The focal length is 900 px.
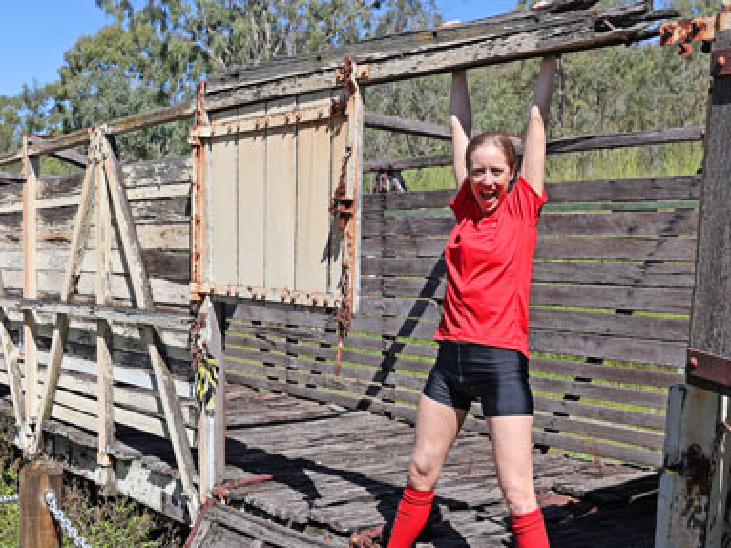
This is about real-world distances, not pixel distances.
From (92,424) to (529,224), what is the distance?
13.0ft

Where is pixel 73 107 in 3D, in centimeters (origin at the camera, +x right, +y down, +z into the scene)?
(-1168, -665, 3507)

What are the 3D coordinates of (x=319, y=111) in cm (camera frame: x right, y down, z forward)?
(-23, -79, 439)

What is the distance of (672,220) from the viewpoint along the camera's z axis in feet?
19.6

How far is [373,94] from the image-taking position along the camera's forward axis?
32.0 m

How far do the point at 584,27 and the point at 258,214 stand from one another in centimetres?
202

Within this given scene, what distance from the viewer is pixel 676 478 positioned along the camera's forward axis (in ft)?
10.4

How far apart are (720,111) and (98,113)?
106 feet

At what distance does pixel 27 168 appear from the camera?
6883 millimetres

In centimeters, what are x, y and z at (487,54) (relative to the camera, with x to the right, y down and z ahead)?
(50, -91, 381)

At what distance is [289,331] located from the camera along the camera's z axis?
8.88 meters

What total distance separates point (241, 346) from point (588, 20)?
6647mm

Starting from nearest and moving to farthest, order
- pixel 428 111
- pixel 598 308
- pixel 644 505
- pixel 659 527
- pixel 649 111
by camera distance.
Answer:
1. pixel 659 527
2. pixel 644 505
3. pixel 598 308
4. pixel 649 111
5. pixel 428 111

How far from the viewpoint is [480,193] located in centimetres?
361

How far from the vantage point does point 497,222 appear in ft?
11.8

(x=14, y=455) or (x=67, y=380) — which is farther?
(x=14, y=455)

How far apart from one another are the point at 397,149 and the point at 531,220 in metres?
29.7

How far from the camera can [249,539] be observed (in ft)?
16.0

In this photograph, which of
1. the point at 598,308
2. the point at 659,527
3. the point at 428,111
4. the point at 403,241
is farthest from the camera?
the point at 428,111

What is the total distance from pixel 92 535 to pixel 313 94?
10.0 feet

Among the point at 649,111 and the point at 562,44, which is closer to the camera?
the point at 562,44

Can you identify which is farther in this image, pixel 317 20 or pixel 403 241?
pixel 317 20

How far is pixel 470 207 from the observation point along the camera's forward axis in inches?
148
